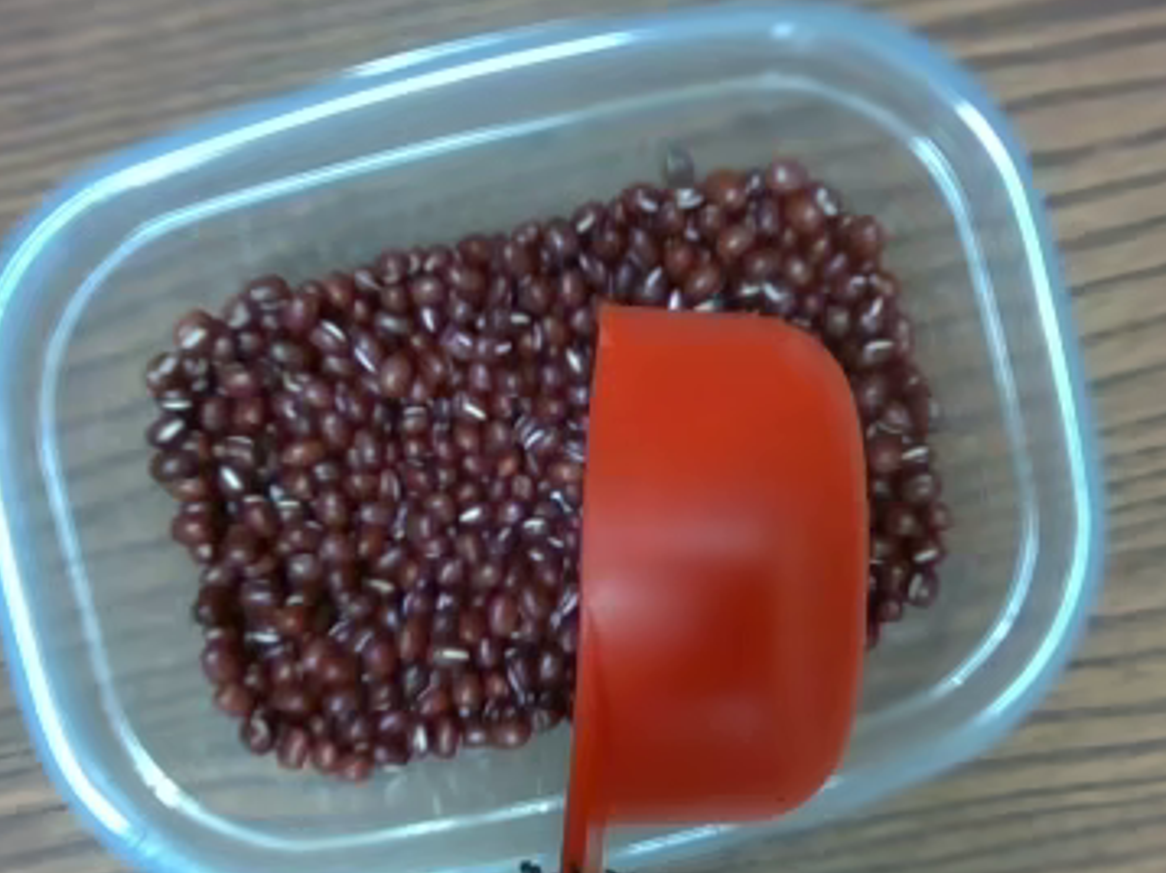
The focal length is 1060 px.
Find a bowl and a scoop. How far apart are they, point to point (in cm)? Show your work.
Bowl: at (473, 131), depth ≈ 15.4 cm
Scoop: at (727, 490), depth ≈ 10.1 cm
Offset across the image ≈ 6.4 cm
Depth offset = 15.4 - 10.1 = 5.3 cm
Distance = √(offset across the image² + depth offset²) = √(6.4² + 5.3²) = 8.3 cm
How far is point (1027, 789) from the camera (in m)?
0.225
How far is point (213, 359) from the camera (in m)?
0.185
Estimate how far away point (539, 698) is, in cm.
19.4
